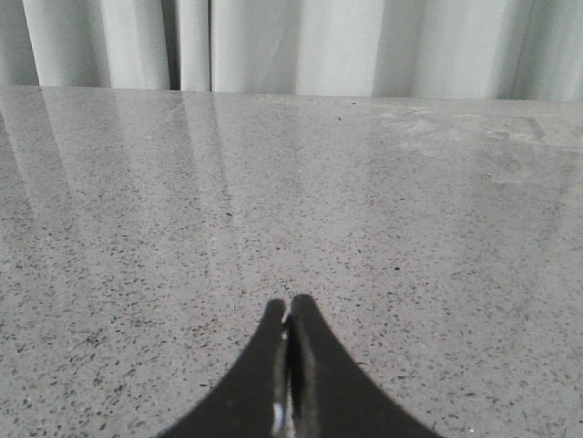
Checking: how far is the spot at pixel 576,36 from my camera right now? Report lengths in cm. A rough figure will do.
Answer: 58 cm.
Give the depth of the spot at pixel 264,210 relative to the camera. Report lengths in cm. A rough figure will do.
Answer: 34 cm.
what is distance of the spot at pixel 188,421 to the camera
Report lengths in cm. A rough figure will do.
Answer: 6 cm.
